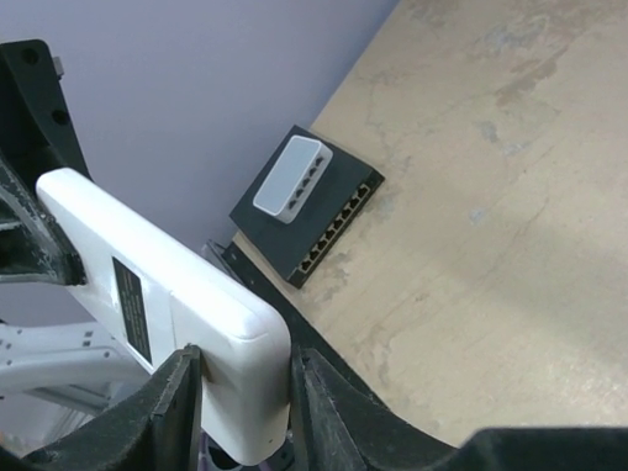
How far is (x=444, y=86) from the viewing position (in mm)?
611

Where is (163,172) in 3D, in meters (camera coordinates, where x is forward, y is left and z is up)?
(0.712, 0.205, 0.086)

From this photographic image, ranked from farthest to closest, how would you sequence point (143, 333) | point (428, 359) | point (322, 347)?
1. point (322, 347)
2. point (428, 359)
3. point (143, 333)

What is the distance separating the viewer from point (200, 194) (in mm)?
749

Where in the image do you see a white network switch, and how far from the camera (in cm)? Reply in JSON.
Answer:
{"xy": [293, 178], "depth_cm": 64.4}

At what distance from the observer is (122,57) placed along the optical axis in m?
0.639

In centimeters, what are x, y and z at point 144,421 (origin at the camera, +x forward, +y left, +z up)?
(8.3, 2.7, -3.0)

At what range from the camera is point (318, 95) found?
2.564 ft

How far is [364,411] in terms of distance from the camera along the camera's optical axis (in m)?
0.092

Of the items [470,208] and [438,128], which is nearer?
[470,208]

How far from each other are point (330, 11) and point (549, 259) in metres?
0.480

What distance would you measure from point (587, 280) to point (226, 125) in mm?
491

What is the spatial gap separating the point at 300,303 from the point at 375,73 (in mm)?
323

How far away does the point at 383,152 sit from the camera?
0.632 meters

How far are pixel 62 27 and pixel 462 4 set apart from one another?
1.540ft

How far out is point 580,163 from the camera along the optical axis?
452 mm

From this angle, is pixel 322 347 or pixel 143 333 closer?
pixel 143 333

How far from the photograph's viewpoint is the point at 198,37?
674mm
